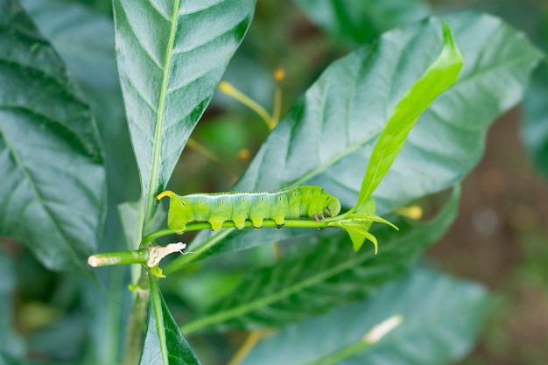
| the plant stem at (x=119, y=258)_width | 0.4cm |
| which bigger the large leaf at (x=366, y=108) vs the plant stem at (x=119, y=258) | the large leaf |
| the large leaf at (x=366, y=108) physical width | 5.7cm |
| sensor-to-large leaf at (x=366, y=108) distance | 33.7cm |
